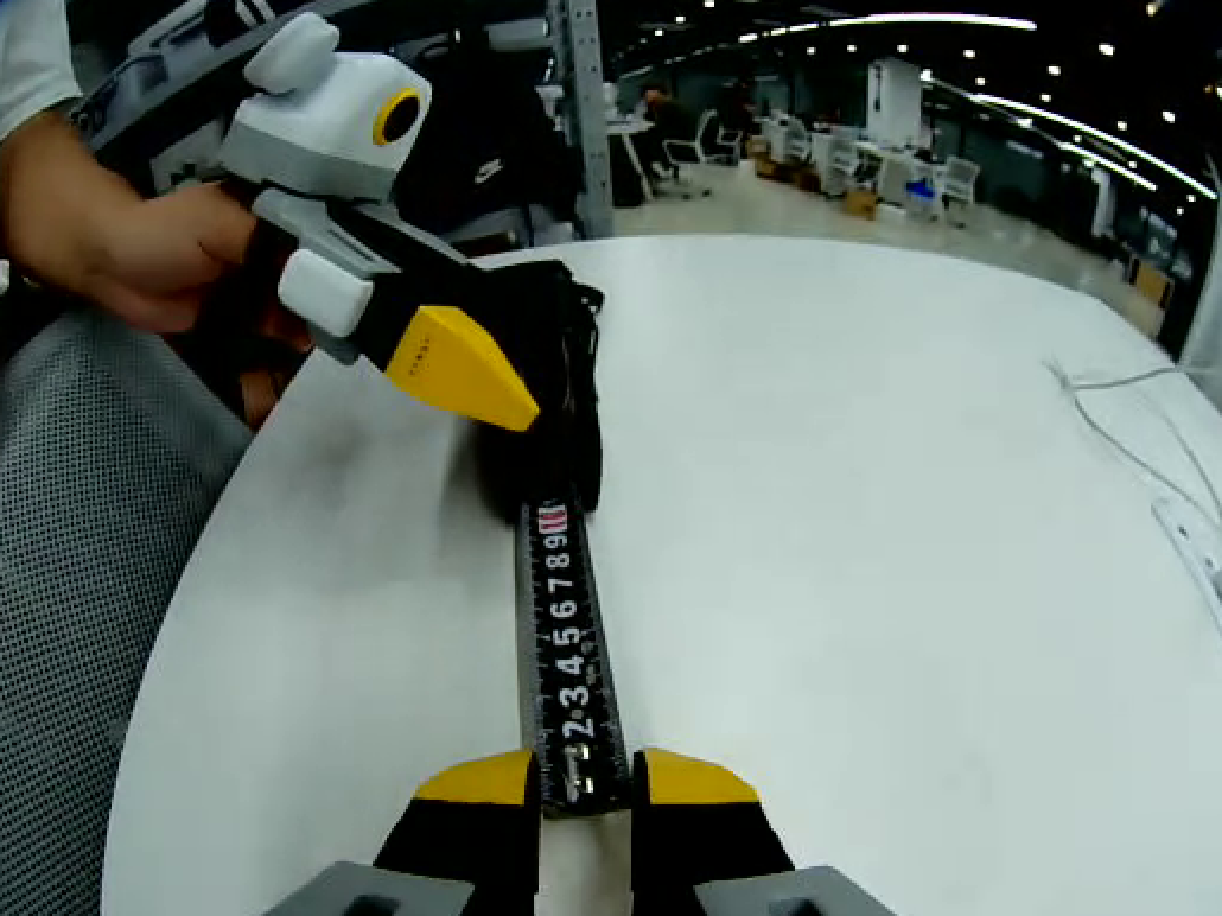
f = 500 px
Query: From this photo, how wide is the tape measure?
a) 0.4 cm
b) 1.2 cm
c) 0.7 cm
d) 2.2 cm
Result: d) 2.2 cm
